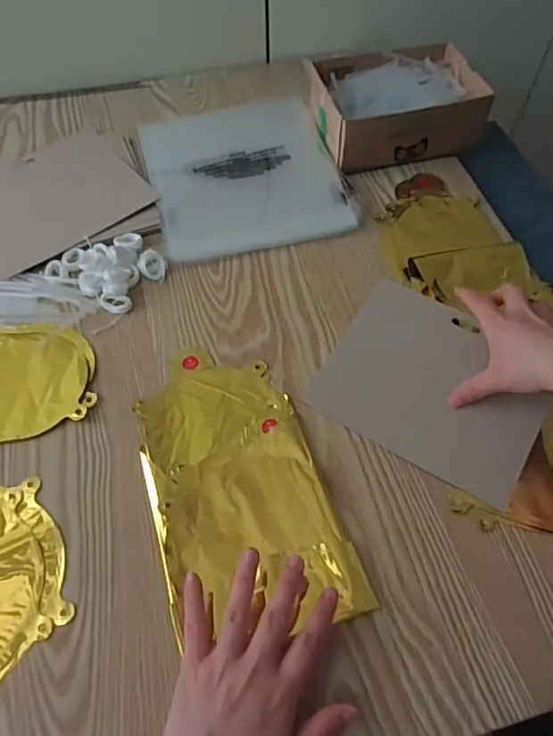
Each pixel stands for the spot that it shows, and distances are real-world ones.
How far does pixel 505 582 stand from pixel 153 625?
0.865 ft

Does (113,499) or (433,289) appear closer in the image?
(113,499)

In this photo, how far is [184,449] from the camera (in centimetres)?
45.8

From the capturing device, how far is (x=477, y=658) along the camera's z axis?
14.98 inches

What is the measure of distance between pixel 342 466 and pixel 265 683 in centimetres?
17.6

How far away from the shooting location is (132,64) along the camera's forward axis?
712 mm

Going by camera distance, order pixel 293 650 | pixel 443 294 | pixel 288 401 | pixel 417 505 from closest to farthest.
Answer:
pixel 293 650 → pixel 417 505 → pixel 288 401 → pixel 443 294

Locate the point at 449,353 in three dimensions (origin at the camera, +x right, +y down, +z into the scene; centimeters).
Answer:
(20.8, -1.8, 64.9)

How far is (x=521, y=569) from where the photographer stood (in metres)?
0.413

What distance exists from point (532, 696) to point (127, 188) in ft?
2.022

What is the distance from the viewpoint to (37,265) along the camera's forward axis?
0.560 m

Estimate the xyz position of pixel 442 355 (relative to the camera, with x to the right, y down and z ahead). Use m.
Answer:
(0.202, -0.015, 0.654)

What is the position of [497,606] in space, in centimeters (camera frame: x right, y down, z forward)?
(16.4, 17.7, 39.9)

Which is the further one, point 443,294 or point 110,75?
point 110,75

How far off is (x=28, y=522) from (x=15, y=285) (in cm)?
25.2

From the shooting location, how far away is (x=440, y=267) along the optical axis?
55.1 centimetres

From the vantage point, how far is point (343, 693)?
1.206 feet

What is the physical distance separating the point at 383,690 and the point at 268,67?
0.778 metres

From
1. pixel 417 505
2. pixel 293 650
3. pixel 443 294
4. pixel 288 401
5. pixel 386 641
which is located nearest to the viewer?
pixel 293 650

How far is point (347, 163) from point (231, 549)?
44.9 centimetres

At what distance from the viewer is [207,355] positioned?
0.512 meters

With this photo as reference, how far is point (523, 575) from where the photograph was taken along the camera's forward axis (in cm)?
41.1

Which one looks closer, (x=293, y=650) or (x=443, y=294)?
(x=293, y=650)
